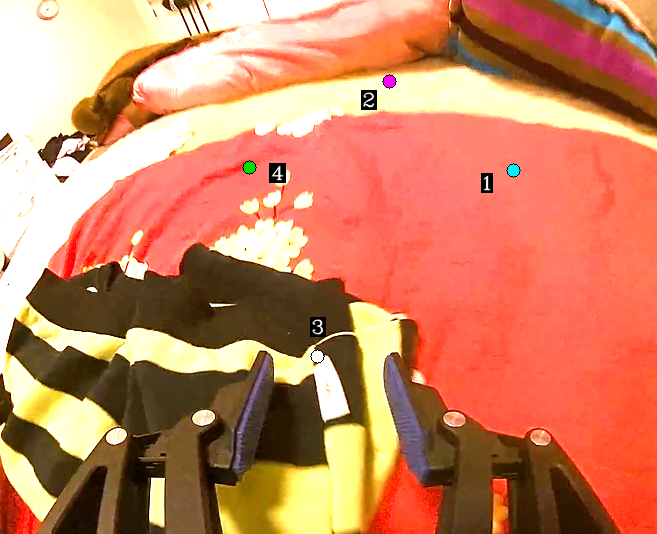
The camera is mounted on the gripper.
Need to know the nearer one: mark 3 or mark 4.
mark 3
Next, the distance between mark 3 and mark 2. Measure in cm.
Straight line: 50 centimetres.
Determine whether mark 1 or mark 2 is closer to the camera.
Mark 1 sits closer.
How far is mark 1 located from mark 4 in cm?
Close to 26 centimetres.
